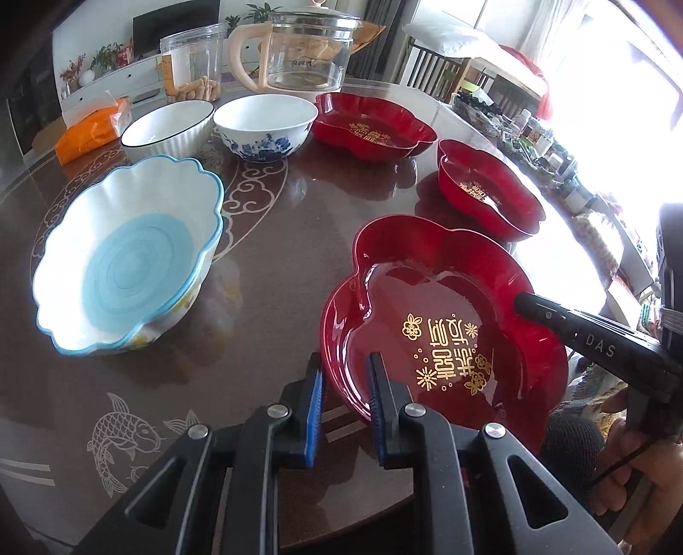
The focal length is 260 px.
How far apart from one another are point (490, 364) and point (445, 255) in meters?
0.092

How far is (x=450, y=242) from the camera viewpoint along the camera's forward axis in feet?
0.633

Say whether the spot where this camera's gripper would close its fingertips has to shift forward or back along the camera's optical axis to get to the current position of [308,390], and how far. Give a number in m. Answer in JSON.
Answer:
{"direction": "back", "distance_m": 0.039}

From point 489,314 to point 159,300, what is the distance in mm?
252

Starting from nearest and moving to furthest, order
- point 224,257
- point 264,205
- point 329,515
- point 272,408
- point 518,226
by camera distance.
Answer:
1. point 272,408
2. point 329,515
3. point 224,257
4. point 264,205
5. point 518,226

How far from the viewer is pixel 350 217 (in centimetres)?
23.9

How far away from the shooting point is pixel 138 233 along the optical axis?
0.172m

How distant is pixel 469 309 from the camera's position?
19.1cm

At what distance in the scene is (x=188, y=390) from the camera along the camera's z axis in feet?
0.459

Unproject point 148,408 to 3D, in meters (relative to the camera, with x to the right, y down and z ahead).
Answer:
(-0.131, 0.076, 0.126)

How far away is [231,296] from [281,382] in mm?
71

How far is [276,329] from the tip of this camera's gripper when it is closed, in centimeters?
6.5

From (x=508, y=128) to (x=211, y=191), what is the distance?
994mm

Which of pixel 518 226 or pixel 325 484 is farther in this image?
pixel 518 226

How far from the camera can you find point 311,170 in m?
0.263

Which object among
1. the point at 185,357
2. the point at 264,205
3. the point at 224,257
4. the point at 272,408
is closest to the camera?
the point at 272,408

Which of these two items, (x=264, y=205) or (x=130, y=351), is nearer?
(x=130, y=351)

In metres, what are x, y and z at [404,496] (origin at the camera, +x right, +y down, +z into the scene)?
(0.040, 0.135, 0.133)

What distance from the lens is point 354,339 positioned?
157mm

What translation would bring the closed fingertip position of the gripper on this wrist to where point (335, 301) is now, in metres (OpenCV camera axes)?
(-0.005, -0.031, 0.012)

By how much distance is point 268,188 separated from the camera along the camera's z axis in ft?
0.779

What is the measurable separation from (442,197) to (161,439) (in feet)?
1.183

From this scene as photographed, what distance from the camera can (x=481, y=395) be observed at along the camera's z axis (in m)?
0.158

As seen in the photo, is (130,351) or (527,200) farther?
(527,200)

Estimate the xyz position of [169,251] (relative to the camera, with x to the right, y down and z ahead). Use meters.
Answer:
(-0.139, -0.033, 0.172)

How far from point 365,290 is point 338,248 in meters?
0.060

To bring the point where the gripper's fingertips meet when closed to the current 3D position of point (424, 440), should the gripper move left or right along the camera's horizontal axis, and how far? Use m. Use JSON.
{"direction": "right", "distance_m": 0.022}
